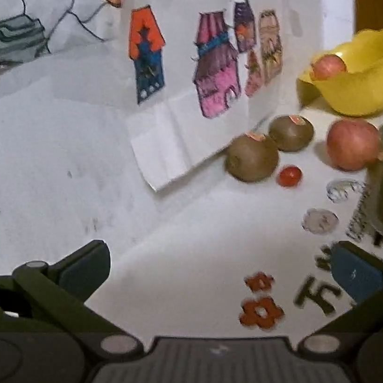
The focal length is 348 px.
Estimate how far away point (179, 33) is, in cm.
30.6
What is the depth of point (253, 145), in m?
0.376
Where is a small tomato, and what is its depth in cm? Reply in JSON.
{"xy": [288, 175], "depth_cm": 37.3}
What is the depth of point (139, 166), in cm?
29.0
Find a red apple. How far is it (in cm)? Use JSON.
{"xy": [352, 144], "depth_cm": 37.8}
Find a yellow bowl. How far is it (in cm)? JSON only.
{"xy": [366, 83], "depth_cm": 48.9}
